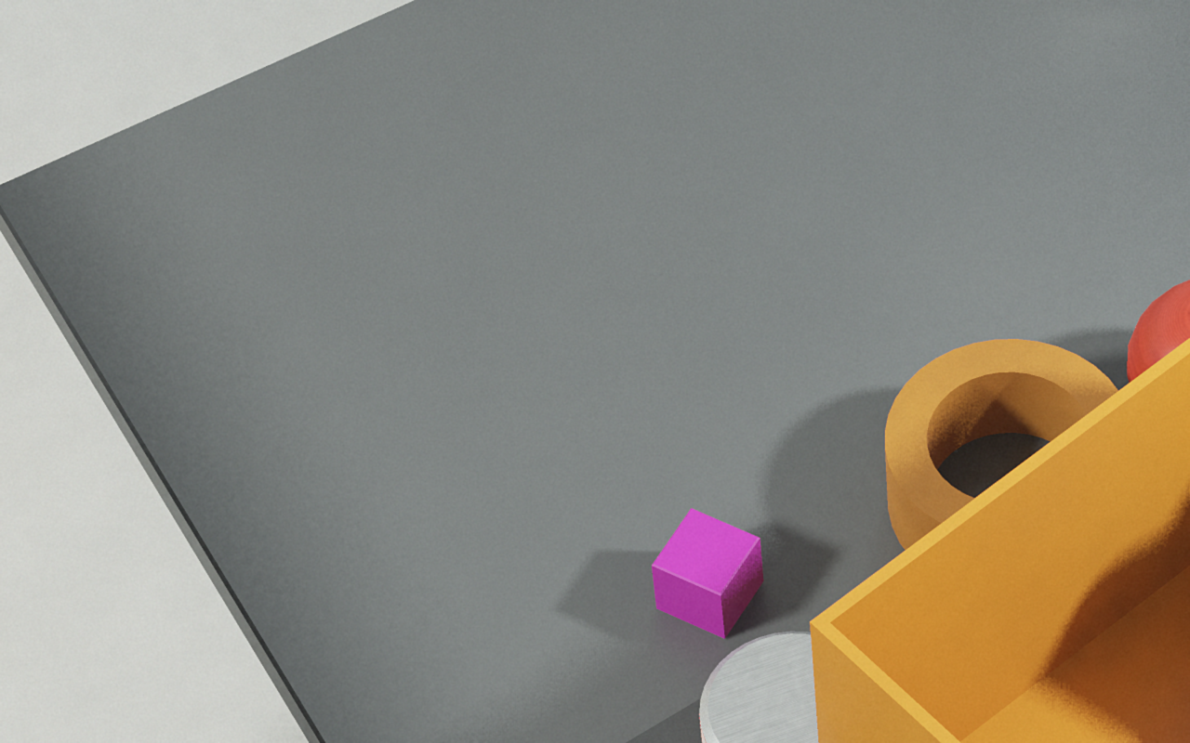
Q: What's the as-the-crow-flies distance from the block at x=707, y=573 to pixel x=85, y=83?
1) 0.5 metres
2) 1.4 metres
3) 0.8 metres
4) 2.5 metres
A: 2
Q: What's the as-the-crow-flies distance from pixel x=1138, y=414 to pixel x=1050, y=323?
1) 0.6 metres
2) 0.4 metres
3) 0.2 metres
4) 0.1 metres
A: 3
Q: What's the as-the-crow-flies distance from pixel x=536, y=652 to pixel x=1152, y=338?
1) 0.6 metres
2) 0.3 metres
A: 2
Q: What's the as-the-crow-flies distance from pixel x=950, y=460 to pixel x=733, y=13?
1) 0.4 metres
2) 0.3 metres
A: 2
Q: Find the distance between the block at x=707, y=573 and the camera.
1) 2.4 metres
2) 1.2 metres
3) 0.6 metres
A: 1
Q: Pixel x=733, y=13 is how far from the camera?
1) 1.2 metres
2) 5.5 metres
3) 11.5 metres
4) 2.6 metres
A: 4
